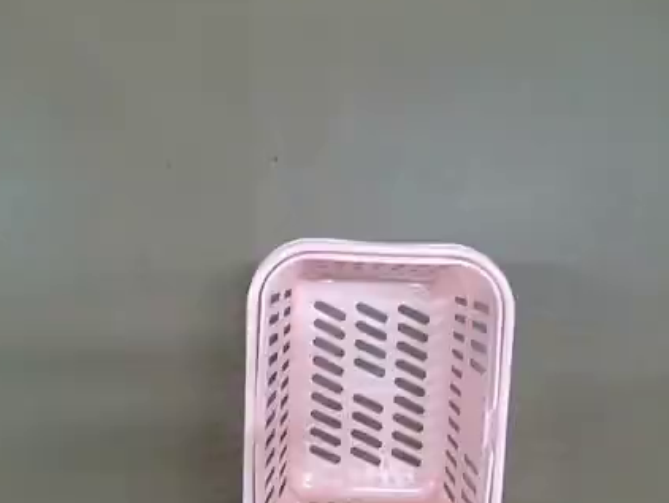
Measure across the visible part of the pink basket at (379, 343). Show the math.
Real size ~ 19.7 cm
Edges: (246, 415), (504, 422)
Size in the image = sqrt((504 - 246)**2 + (422 - 415)**2) = 258 px
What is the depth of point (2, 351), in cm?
60.7
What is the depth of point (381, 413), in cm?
62.0
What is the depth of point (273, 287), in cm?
47.9
